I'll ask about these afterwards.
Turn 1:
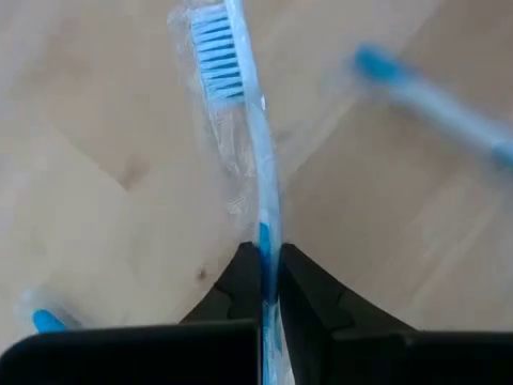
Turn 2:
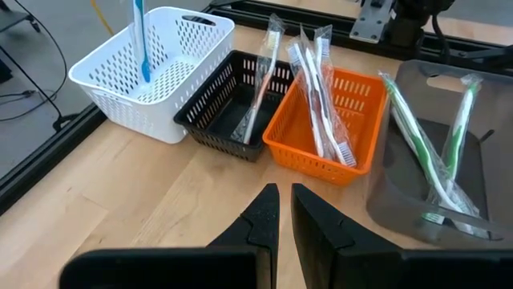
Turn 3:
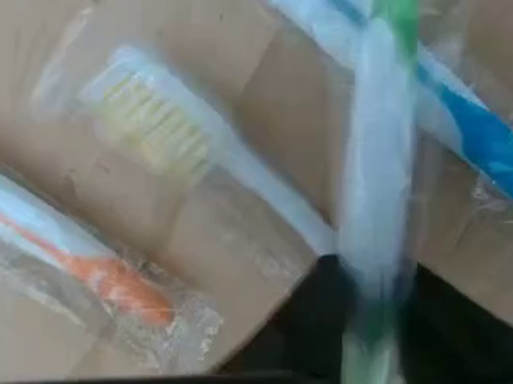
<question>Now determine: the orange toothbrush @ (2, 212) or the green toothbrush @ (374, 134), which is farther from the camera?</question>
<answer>The orange toothbrush.</answer>
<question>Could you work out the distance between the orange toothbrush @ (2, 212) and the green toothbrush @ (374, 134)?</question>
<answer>9.8 cm.</answer>
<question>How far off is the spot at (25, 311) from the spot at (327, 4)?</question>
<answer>11.7 cm.</answer>
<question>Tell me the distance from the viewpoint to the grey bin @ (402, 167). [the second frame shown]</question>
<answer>31.2 cm.</answer>
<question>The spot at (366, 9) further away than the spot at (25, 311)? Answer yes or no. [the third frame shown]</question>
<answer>No.</answer>
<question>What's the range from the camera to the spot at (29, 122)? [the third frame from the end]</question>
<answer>13.8 cm.</answer>
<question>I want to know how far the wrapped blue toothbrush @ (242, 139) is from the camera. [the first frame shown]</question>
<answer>13.4 cm.</answer>
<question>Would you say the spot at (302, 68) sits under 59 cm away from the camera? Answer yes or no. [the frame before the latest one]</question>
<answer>Yes.</answer>
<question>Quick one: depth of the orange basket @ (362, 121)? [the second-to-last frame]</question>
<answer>35.7 cm.</answer>
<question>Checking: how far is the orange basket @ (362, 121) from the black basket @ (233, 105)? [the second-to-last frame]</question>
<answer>18.5 cm.</answer>
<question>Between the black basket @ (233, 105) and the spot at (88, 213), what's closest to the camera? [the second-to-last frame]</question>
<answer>The spot at (88, 213).</answer>
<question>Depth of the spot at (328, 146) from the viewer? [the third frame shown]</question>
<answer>10.4 cm.</answer>
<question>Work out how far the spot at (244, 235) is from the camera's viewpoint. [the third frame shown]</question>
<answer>12.1 cm.</answer>
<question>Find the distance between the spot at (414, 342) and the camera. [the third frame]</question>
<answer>8.3 cm.</answer>
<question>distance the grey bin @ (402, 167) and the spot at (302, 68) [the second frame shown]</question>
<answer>17.4 cm.</answer>
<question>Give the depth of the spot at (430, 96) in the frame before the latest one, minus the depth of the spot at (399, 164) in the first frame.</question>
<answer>19.3 cm.</answer>
